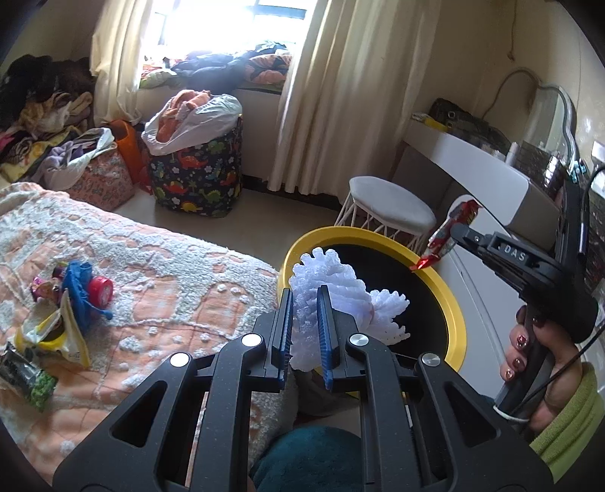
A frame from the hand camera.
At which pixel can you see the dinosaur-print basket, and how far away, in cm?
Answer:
200,170, 92.8 centimeters
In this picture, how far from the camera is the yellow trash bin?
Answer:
about 28.2 centimeters
